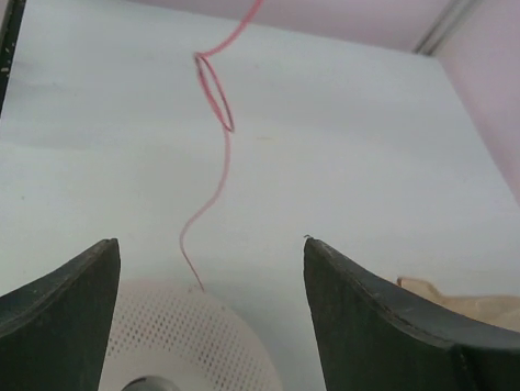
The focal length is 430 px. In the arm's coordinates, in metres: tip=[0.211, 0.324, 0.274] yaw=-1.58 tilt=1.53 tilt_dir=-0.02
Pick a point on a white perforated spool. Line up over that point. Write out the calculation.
White perforated spool: pixel (172, 334)
Where the gripper would land: (135, 383)
Error right in the picture: about 0.024 m
Error up in the picture: about 0.036 m
Picture right, in the arm's axes = (cos(yaw), sin(yaw)) = (cos(-1.58), sin(-1.58)) = (-0.009, -1.000)
Picture up, in the arm's axes = (-sin(yaw), cos(yaw)) = (1.000, -0.009)
Move = error right * picture right + error up * picture up = 0.024 * (-0.009, -1.000) + 0.036 * (1.000, -0.009) = (0.036, -0.024) m
New position = tip + move = (0.211, 0.324) + (0.036, -0.024) = (0.247, 0.300) m
Distance to move = sqrt(0.036^2 + (-0.024)^2) = 0.043 m
Lined up already (within 0.02 m)? 0.043 >= 0.02, so no
